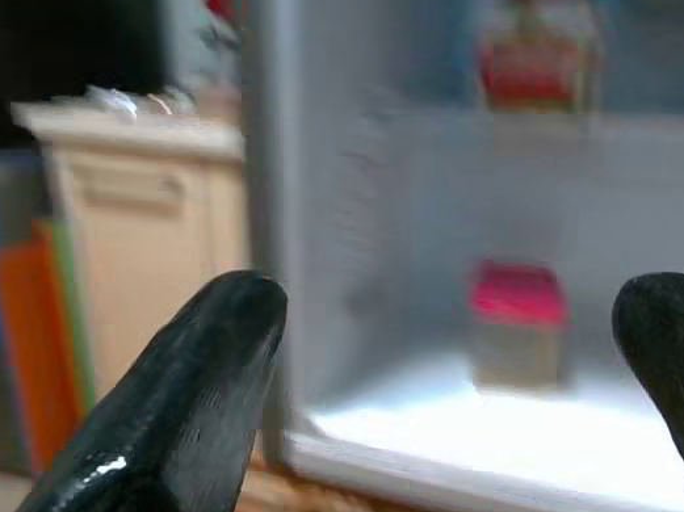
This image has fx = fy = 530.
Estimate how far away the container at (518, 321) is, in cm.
40.9
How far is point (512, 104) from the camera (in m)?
0.375
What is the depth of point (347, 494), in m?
0.355
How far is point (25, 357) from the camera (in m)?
0.927
